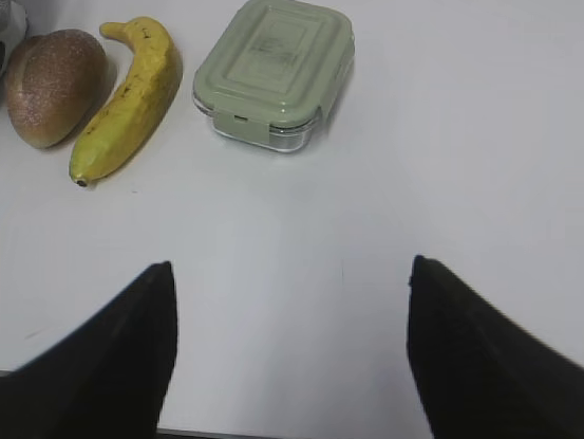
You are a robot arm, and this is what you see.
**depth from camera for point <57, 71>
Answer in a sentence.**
Point <57, 71> has a depth from the camera of 39.9 cm.

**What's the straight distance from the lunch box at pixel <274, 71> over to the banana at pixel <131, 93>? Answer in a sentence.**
A straight line from the lunch box at pixel <274, 71> to the banana at pixel <131, 93> would be 11.8 cm long.

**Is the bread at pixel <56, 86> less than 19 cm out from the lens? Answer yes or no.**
No.

